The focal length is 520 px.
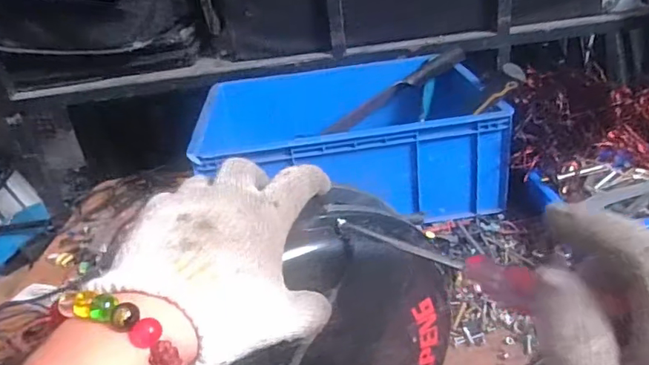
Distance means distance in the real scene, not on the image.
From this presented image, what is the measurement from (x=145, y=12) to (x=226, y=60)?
209 mm

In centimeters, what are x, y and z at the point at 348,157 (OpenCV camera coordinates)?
(3.6, -3.6, 76.2)

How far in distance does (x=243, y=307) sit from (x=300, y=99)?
0.83 m

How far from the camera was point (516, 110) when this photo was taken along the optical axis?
77.0 cm

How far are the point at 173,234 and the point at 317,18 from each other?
3.090 ft

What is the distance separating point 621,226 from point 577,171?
588mm

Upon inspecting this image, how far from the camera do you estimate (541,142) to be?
767 mm

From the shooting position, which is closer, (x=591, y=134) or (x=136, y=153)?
(x=591, y=134)

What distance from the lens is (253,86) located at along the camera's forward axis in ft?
3.44

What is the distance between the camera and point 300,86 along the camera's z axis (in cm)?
105.8

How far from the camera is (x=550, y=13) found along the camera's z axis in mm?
1195

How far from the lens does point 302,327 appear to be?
1.015 feet

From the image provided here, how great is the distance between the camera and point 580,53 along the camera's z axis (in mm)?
1467

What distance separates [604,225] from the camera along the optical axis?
20.5 cm

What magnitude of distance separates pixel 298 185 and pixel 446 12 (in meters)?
0.96

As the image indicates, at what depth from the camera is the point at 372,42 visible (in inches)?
46.29

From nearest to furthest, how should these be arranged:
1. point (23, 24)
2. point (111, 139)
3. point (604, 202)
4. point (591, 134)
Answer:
point (604, 202) → point (591, 134) → point (23, 24) → point (111, 139)

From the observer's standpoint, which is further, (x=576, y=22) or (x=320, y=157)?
(x=576, y=22)

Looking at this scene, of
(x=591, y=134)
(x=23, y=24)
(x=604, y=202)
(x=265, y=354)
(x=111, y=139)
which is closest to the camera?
(x=265, y=354)

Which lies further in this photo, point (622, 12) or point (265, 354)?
point (622, 12)

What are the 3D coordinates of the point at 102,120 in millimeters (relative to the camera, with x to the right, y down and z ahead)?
(-692, -194, 1660)

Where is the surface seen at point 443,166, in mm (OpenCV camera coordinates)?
(181, -24, 787)

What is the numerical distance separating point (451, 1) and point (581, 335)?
1.07 metres
